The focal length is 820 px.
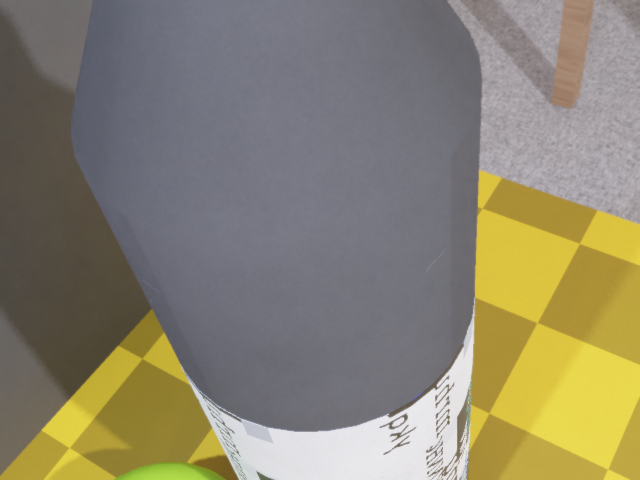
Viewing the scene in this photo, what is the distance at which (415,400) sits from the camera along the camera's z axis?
21.1cm

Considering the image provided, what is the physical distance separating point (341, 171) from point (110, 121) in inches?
1.74

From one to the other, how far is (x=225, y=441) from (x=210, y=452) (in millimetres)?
141

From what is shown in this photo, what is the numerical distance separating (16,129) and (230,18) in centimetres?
20.7

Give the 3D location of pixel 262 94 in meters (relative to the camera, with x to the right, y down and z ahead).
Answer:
(-0.010, -0.024, 0.137)

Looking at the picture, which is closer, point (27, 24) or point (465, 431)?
point (465, 431)

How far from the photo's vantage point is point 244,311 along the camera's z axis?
166mm

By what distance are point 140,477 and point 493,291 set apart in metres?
0.198

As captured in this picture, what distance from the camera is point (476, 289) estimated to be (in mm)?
414

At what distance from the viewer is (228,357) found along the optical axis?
18.5 cm

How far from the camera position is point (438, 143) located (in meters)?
0.153

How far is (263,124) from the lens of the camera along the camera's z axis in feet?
0.455

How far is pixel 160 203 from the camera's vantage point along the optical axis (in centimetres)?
15.0

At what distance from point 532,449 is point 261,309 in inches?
9.19

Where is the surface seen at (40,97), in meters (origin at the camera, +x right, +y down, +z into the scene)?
(-0.108, -0.055, 0.316)

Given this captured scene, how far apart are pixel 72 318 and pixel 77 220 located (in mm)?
51

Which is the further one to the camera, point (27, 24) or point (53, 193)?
point (53, 193)

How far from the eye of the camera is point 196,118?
140 millimetres

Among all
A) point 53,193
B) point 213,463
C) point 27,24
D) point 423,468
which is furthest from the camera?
point 213,463

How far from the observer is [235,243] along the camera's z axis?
0.486 ft

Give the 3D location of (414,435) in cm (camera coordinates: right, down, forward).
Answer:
(2.6, 5.4, 22.5)

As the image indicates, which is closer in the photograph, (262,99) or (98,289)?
(262,99)

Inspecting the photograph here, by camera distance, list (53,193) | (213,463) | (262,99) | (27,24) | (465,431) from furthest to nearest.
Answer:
(213,463) → (53,193) → (27,24) → (465,431) → (262,99)
